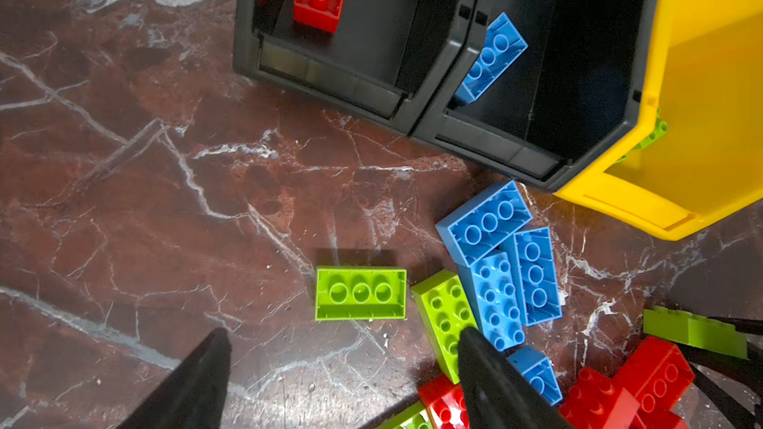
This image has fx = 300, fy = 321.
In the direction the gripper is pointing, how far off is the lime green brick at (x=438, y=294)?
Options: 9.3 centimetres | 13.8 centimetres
9.3 centimetres
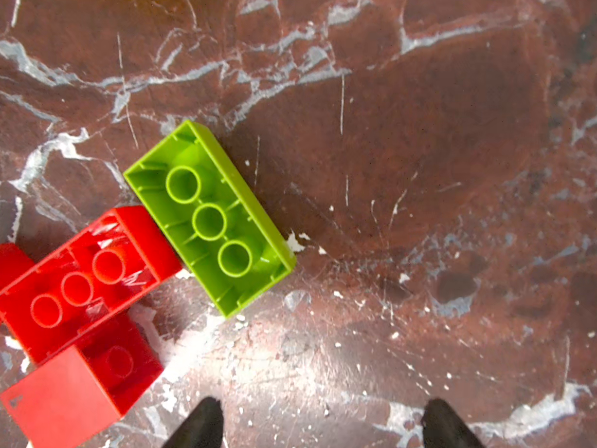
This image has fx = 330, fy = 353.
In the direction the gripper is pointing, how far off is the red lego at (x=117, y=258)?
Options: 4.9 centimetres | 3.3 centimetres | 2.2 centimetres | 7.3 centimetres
4.9 centimetres
